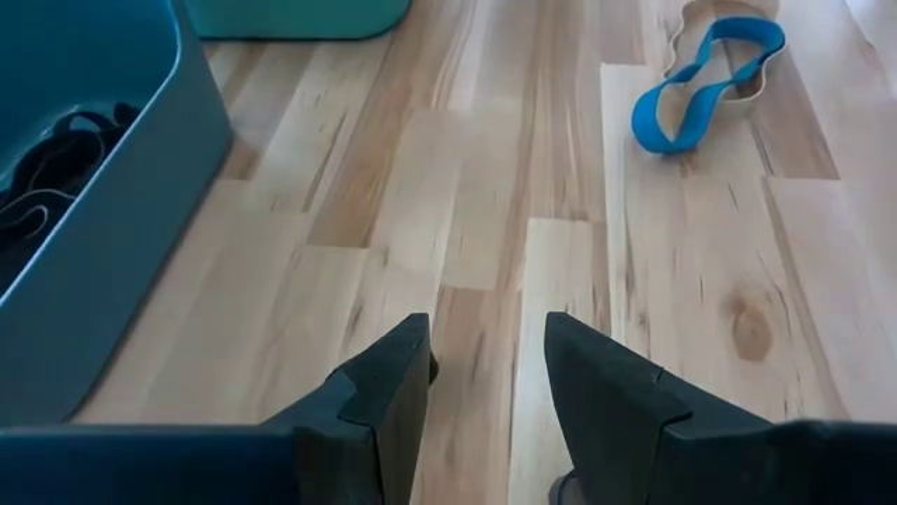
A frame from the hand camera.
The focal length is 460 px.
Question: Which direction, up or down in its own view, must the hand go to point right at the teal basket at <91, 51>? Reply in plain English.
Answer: Shift up.

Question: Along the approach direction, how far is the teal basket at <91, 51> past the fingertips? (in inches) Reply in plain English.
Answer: About 9.3 inches.

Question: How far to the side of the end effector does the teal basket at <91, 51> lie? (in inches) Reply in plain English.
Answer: It comes to 10.0 inches left.

